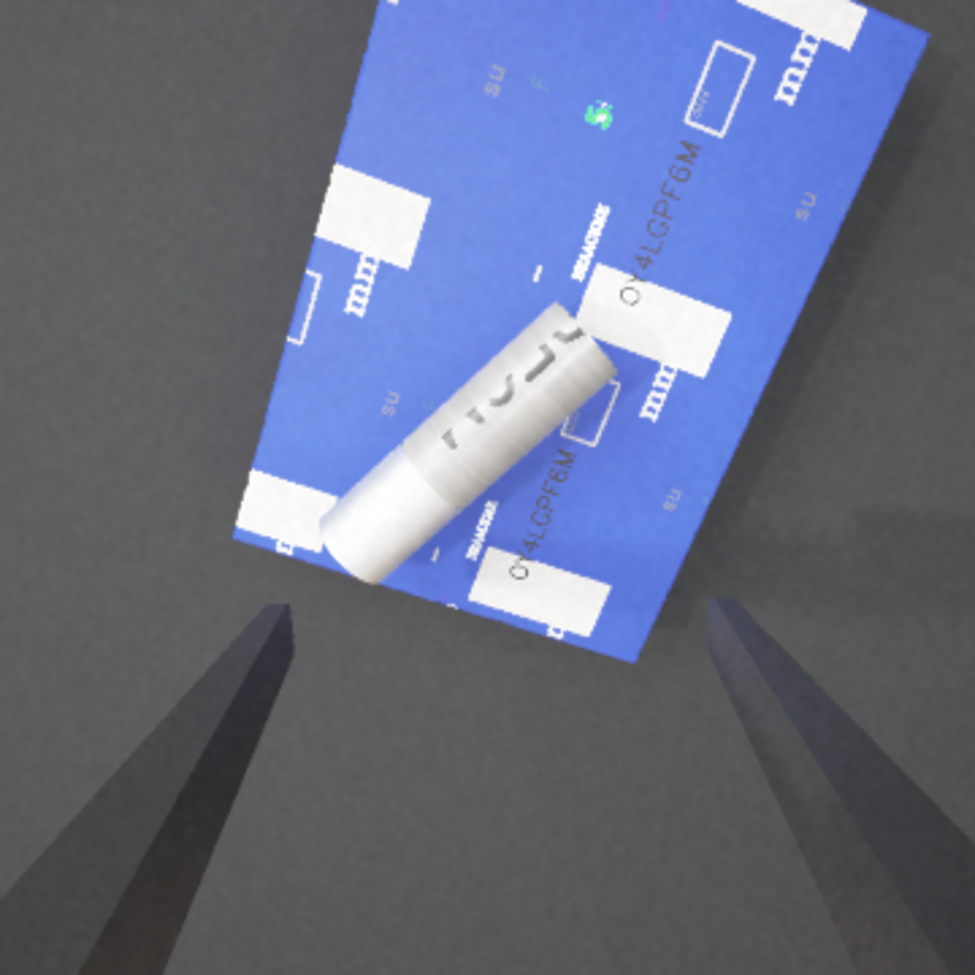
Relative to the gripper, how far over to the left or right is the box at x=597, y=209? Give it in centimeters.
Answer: Right by 1.9 centimeters.
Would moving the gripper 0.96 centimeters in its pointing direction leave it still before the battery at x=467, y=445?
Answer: Yep.
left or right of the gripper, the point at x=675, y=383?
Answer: Right.
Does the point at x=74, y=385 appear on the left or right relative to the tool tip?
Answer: Left.
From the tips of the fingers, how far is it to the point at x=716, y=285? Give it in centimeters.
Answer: 8.0 centimeters.
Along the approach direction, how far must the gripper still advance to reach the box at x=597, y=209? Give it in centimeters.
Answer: 4.0 centimeters.
